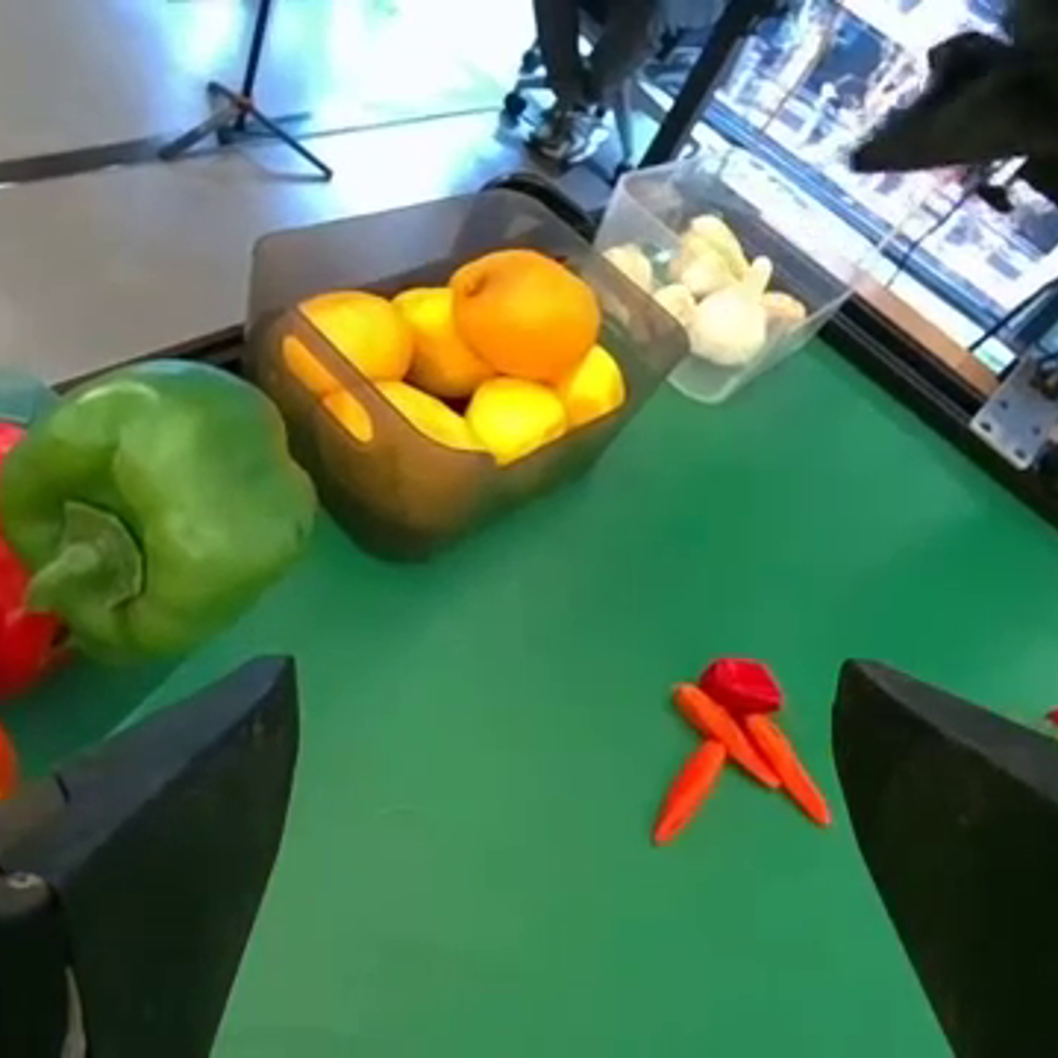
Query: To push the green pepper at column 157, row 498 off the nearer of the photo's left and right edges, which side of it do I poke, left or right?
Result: right
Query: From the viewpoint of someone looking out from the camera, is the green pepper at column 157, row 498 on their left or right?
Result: left
